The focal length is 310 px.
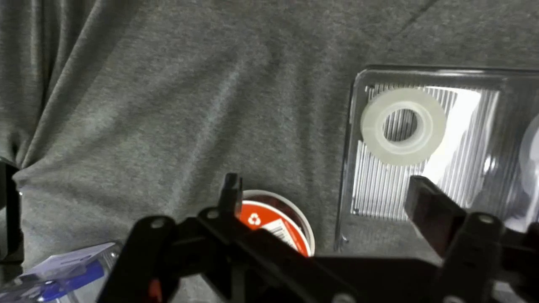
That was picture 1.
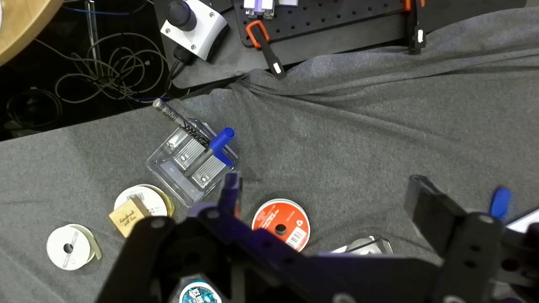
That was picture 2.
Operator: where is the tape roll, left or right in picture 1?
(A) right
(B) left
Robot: (A)
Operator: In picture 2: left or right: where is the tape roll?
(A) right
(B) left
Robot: (B)
